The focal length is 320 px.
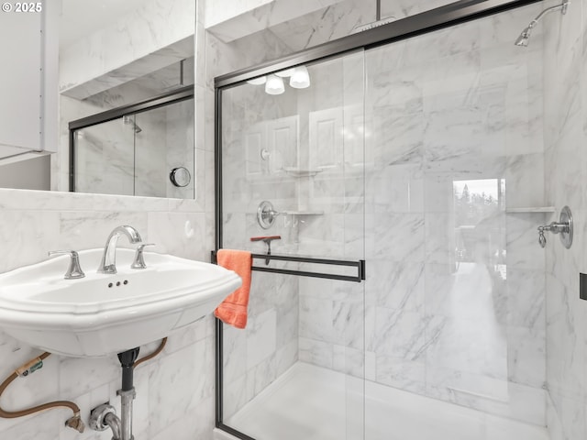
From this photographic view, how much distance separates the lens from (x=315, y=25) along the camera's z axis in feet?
6.24

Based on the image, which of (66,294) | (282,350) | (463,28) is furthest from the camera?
(282,350)

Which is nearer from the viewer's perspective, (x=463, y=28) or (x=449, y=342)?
(x=463, y=28)

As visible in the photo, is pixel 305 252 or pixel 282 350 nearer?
pixel 305 252

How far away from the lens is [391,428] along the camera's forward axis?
163cm

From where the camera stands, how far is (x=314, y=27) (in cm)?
192

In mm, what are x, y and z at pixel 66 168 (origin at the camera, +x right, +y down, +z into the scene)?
(-788, -180, 1109)

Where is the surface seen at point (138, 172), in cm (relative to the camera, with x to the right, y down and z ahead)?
(-64, -20, 133)

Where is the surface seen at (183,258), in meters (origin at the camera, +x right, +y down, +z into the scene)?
(-0.50, 0.17, 1.46)

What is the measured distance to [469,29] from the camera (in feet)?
4.44

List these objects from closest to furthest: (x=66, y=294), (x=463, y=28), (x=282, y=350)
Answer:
(x=66, y=294) → (x=463, y=28) → (x=282, y=350)

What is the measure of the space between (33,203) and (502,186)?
1965mm

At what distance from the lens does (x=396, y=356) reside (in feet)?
6.27

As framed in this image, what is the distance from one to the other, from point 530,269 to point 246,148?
4.88 feet

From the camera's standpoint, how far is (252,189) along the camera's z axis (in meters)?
1.58

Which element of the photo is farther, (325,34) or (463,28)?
(325,34)

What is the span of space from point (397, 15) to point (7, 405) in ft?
7.86

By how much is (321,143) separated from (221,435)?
1.48 meters

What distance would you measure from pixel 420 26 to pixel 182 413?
1882 mm

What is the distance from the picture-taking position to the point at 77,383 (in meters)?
1.09

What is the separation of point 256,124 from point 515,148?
1.27 m

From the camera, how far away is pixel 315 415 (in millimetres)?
1609

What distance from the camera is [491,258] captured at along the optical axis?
1653 mm
